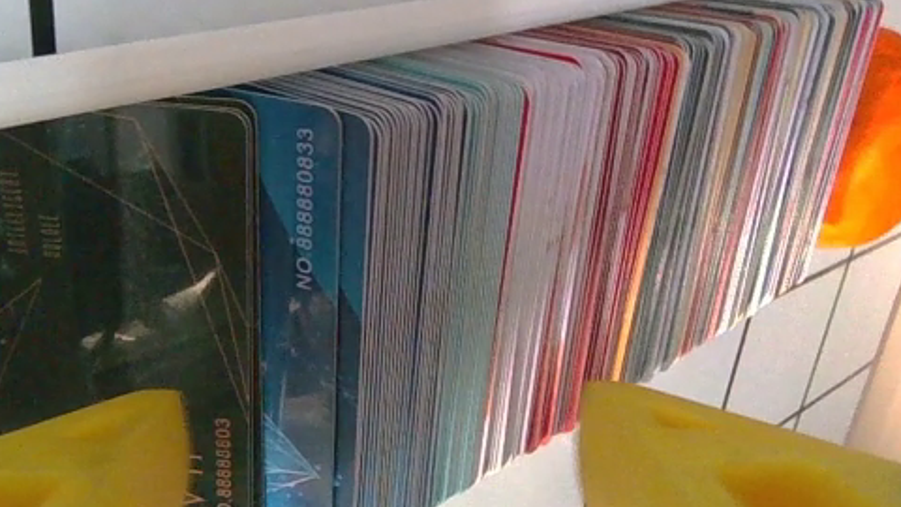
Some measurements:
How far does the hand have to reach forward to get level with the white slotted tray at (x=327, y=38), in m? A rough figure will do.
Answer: 0.07 m
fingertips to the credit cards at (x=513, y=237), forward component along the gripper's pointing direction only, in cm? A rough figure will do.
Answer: 4 cm
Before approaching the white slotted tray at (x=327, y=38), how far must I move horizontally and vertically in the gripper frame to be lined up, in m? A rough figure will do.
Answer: left: 0.01 m / up: 0.03 m
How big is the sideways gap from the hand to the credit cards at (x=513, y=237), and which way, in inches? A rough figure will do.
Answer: right: 1 in
